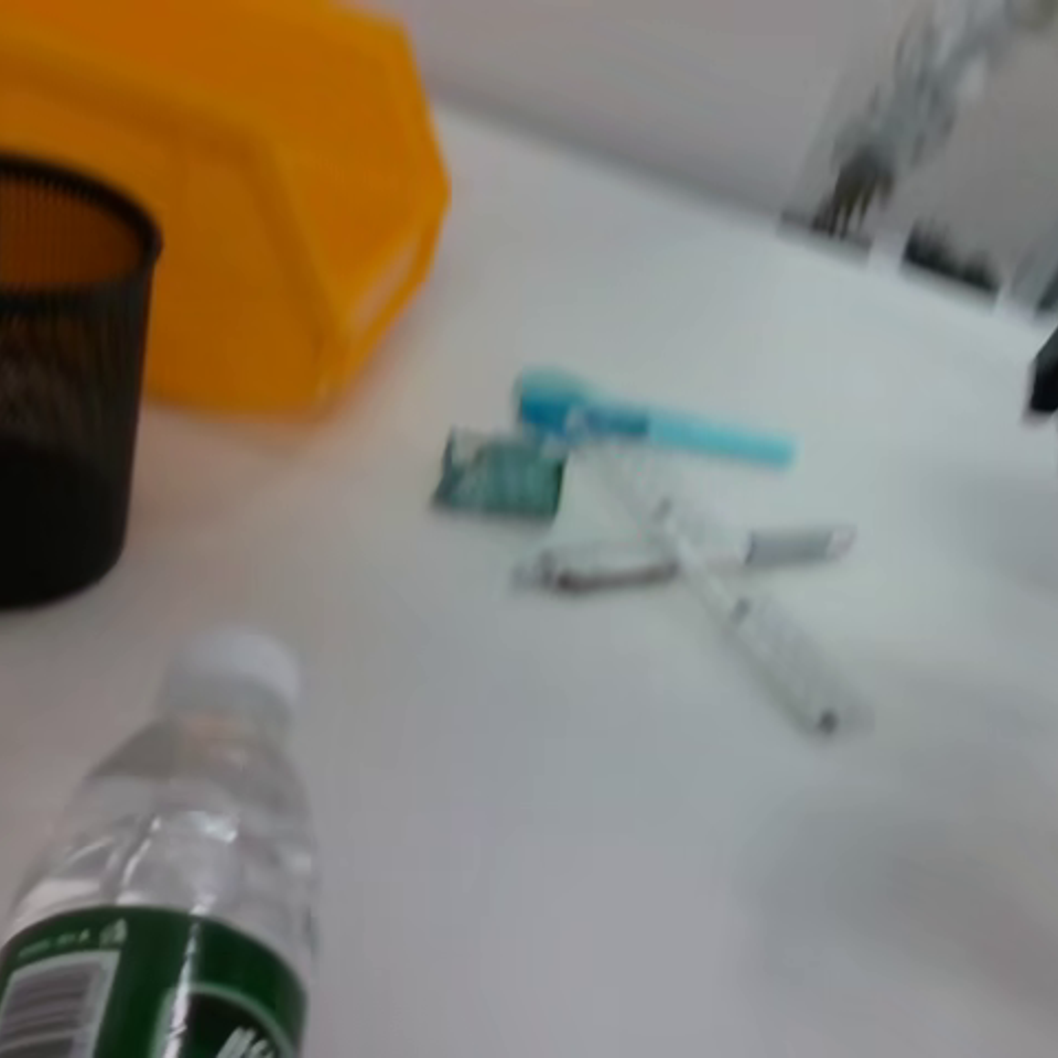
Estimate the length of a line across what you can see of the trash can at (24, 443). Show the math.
Actual span ~ 12.2 cm
Endpoints: (24, 159), (24, 605)
Span in pixels = 605 - 159 = 446 px
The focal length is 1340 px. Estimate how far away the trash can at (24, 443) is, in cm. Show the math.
Depth = focal length * actual span / span in pixels = 1340 * 12.2 / 446 = 36.7 cm
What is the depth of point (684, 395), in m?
0.59
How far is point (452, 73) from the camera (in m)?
0.83
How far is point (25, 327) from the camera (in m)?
0.32
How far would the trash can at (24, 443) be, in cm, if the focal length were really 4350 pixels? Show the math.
Depth = focal length * actual span / span in pixels = 4350 * 12.2 / 446 = 119.0 cm
